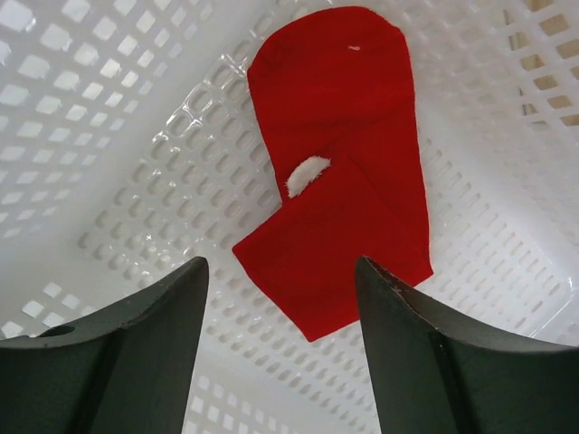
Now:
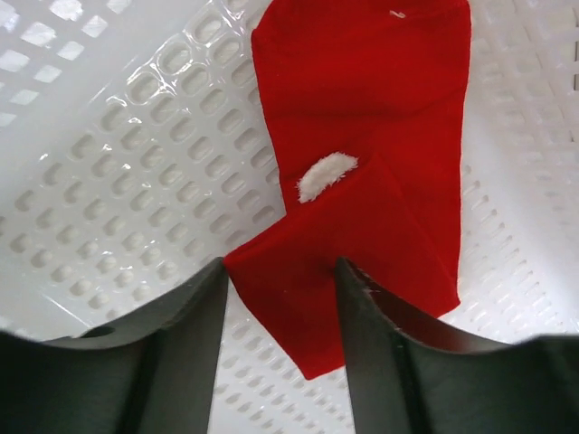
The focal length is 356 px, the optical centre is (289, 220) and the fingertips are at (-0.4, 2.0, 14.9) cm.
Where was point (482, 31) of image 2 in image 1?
[422, 46]
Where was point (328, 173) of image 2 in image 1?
[309, 172]
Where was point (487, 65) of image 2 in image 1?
[432, 71]
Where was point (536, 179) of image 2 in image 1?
[492, 151]
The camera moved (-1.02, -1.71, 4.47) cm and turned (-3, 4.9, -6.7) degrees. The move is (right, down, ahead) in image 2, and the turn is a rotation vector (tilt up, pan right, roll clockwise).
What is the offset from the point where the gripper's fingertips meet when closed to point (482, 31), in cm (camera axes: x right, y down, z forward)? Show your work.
Same point in image 1: (422, 46)
Lens distortion: small
With the camera's turn undone = (422, 46) rotated by (3, -4.9, 6.7) degrees = (411, 43)
Shift in x = 411 - 482 = -71 px
Pixels from centre = 411 - 289 = 122 px
Depth = (focal length · move right - pixels from centre · move ahead) / shift = (356 · (-1.02) - 122 · 4.47) / (-71) = (-363.12 - 545.34) / (-71) = -908.46 / (-71) = 12.8 cm
Right of the camera ≈ 7.1 cm
Down from the camera ≈ -6.9 cm
Offset = (right, down, depth) - fingertips = (7.1, -6.9, 12.8) - (-0.4, 2.0, 14.9) = (7.5, -8.9, -2.1) cm
Between the fingers? no
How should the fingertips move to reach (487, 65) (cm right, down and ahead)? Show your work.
Same point in image 1: (432, 71)
Lens distortion: small
With the camera's turn undone = (432, 71) rotated by (3, -4.9, 6.7) degrees = (418, 70)
Shift in x = 418 - 487 = -69 px
Pixels from centre = 418 - 289 = 129 px
Depth = (focal length · move right - pixels from centre · move ahead) / shift = (356 · (-1.02) - 129 · 4.47) / (-69) = (-363.12 - 576.63) / (-69) = -939.75 / (-69) = 13.6 cm
Right of the camera ≈ 7.7 cm
Down from the camera ≈ -6.0 cm
Offset = (right, down, depth) - fingertips = (7.7, -6.0, 13.6) - (-0.4, 2.0, 14.9) = (8.1, -8.0, -1.3) cm
Between the fingers? no
